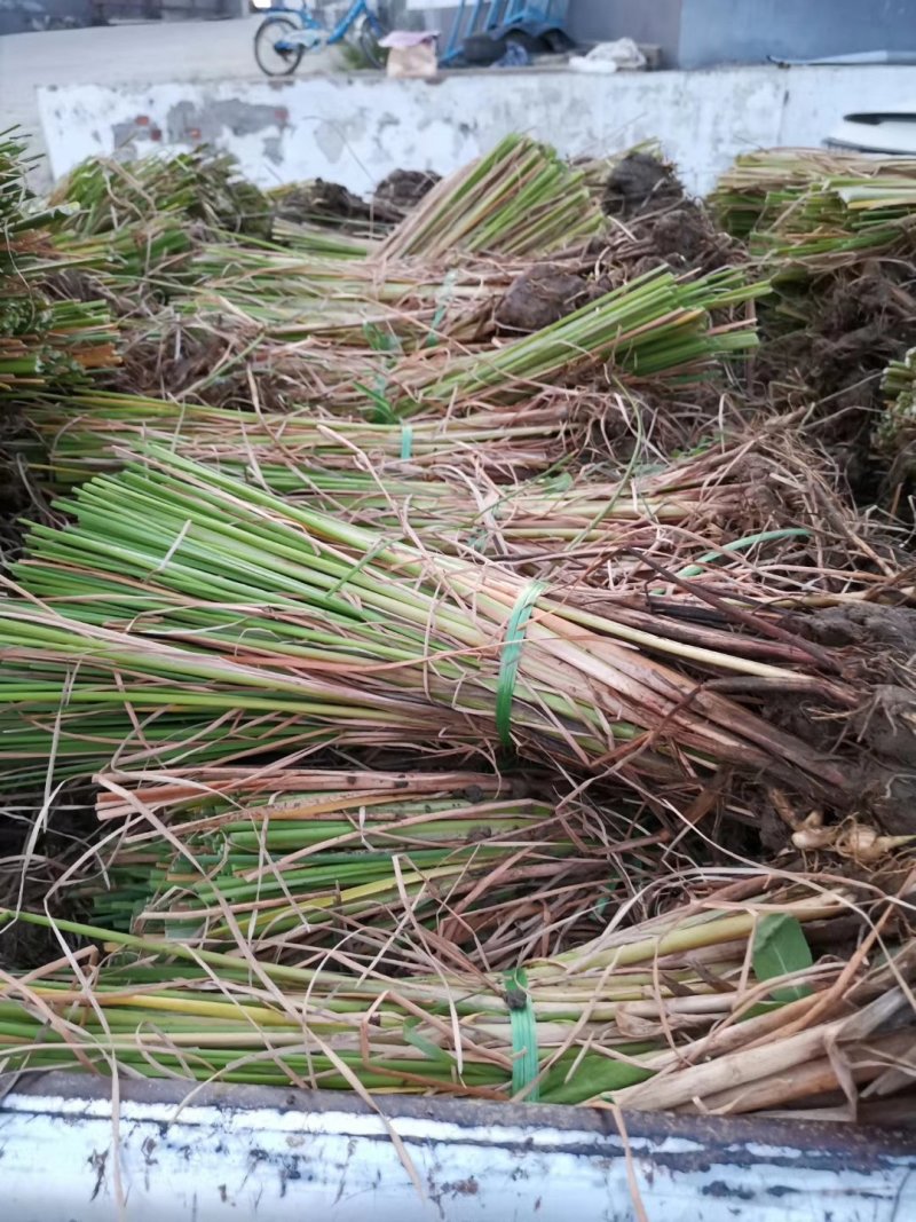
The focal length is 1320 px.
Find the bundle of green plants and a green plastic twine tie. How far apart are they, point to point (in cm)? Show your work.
Bundle of green plants: pixel (355, 860), depth ≈ 92.9 cm
Green plastic twine tie: pixel (513, 659), depth ≈ 93.7 cm
Gap across the image ≈ 18.0 cm
Depth gap = 93.7 - 92.9 = 0.8 cm
Straight-line distance = sqrt(gap across the image^2 + depth gap^2) = sqrt(18.0^2 + 0.8^2) = 18.0 cm
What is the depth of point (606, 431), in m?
1.339
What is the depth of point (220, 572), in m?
1.046
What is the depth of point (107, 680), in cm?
99.1
